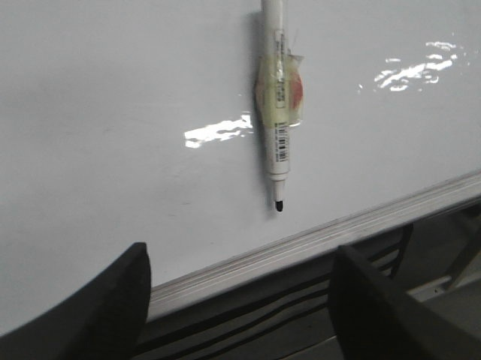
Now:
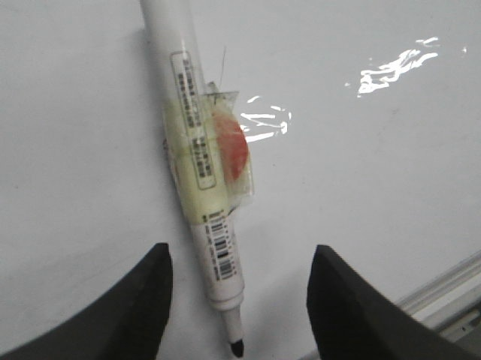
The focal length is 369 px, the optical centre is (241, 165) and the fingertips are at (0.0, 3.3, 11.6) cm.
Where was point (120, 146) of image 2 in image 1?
[228, 81]
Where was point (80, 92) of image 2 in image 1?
[210, 45]
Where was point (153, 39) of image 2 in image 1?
[266, 20]
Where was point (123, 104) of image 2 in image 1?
[234, 56]
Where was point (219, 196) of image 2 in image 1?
[285, 113]
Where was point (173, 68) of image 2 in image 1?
[274, 38]
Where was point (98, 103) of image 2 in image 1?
[219, 53]
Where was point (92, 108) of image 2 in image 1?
[216, 56]
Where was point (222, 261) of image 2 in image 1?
[281, 151]
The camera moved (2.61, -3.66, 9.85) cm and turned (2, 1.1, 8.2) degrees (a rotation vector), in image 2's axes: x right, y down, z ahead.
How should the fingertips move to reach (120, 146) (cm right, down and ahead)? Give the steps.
Match in image 1: (228, 81)
Lens distortion: small
With the camera's turn undone = (228, 81) rotated by (-2, -1.1, -8.2) degrees = (210, 98)
Disparity in x = 210 - 120 = 90 px
Pixels from centre = 210 - 241 = -31 px
Depth = (focal length * move right - pixels from centre * move ahead) / disparity = (369 * 2.61 - (-31) * 9.85) / 90 = (963.09 - (-305.35)) / 90 = 1268.44 / 90 = 14.1 cm
Right of the camera = (x - centre x) * depth / focal length = (120 - 241) * 14.1 / 369 = -4.6 cm
Down from the camera = (y - centre y) * depth / focal length = (146 - 165) * 14.1 / 369 = -0.7 cm
Offset = (right, down, depth) - fingertips = (-4.6, -0.7, 14.1) - (0.0, 3.3, 11.6) = (-4.6, -4.0, 2.5) cm
Would the fingertips close on that exact spot? no
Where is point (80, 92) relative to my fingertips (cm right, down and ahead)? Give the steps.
Match in image 1: (210, 45)
Lens distortion: small
With the camera's turn undone = (210, 45) rotated by (-2, -1.1, -8.2) degrees = (187, 65)
Disparity in x = 187 - 80 = 107 px
Pixels from centre = 187 - 241 = -54 px
Depth = (focal length * move right - pixels from centre * move ahead) / disparity = (369 * 2.61 - (-54) * 9.85) / 107 = (963.09 - (-531.9)) / 107 = 1494.99 / 107 = 14.0 cm
Right of the camera = (x - centre x) * depth / focal length = (80 - 241) * 14.0 / 369 = -6.1 cm
Down from the camera = (y - centre y) * depth / focal length = (92 - 165) * 14.0 / 369 = -2.8 cm
Offset = (right, down, depth) - fingertips = (-6.1, -2.8, 14.0) - (0.0, 3.3, 11.6) = (-6.1, -6.1, 2.4) cm
Would the fingertips close on that exact spot? no
